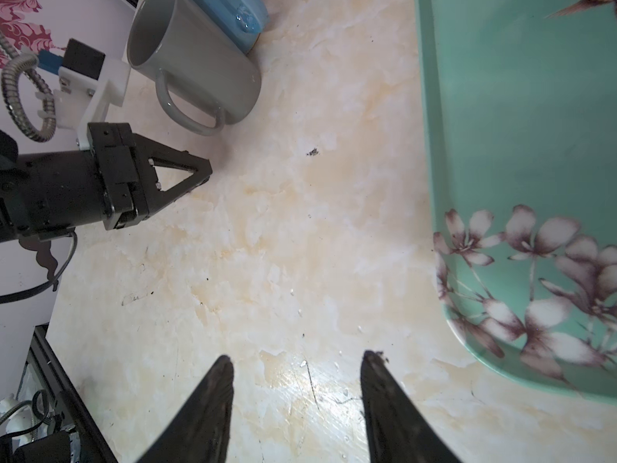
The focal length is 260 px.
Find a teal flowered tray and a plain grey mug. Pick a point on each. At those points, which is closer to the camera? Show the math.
Teal flowered tray: at (551, 91), depth: about 16.3 cm
Plain grey mug: at (181, 52), depth: about 23.9 cm
Compare the depths: 16.3 < 23.9
Closer: teal flowered tray
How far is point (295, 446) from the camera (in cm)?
21.9
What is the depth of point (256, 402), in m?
0.247
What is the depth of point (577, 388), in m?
0.129
